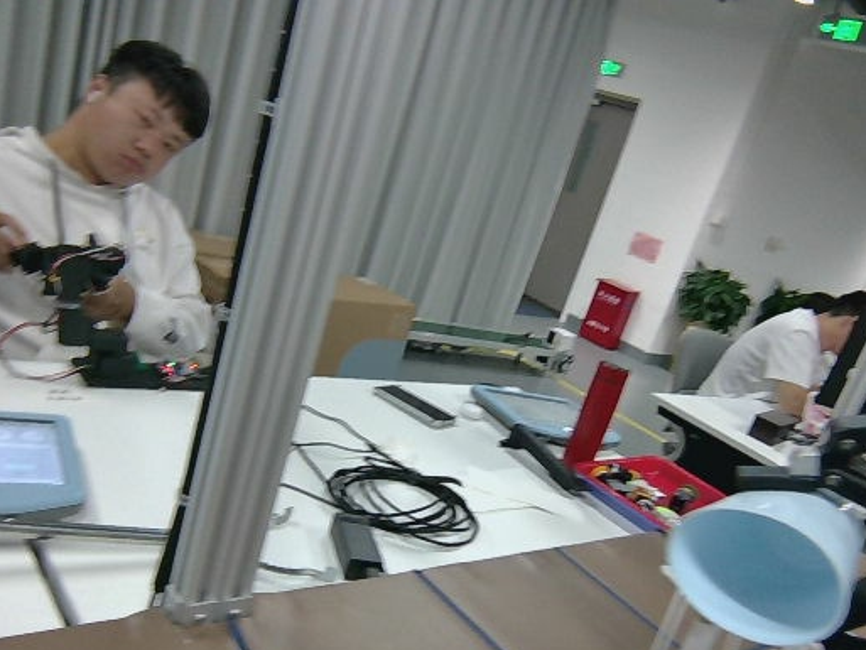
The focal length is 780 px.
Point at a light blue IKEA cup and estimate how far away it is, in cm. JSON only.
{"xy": [763, 563], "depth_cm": 42.6}
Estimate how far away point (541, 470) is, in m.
1.464
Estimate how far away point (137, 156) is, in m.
1.443
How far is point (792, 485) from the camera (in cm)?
40.9
